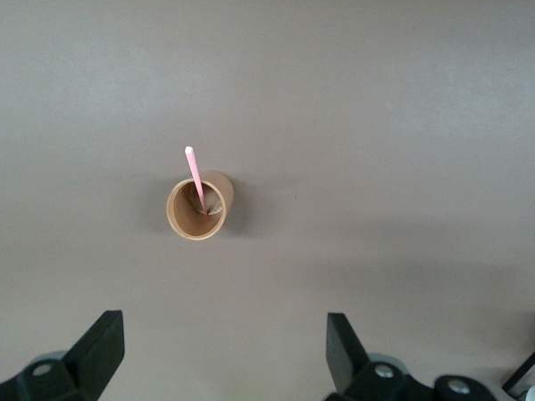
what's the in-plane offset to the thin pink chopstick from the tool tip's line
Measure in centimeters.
Left by 5.3 centimetres; up by 7.7 centimetres
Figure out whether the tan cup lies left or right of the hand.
Left
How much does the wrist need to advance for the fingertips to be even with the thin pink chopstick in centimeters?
22.3 centimetres
